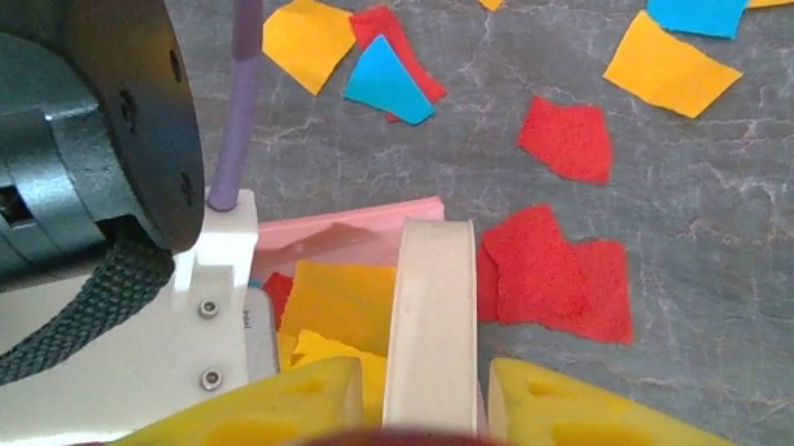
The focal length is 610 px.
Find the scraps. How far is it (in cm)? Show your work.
Pixel: (561, 135)
Endpoints: (521, 132), (612, 148)
Span in the image = √((612 - 521)² + (148 - 132)²) = 92 px
Real span ≈ 4.3 cm
Distance = focal length × real span / span in the image = 610 × 4.3 / 92 = 28.5 cm
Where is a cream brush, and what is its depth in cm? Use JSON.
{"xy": [435, 312], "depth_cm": 16.0}
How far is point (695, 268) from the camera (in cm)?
25.7
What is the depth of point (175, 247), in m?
0.095
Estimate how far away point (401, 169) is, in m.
0.289
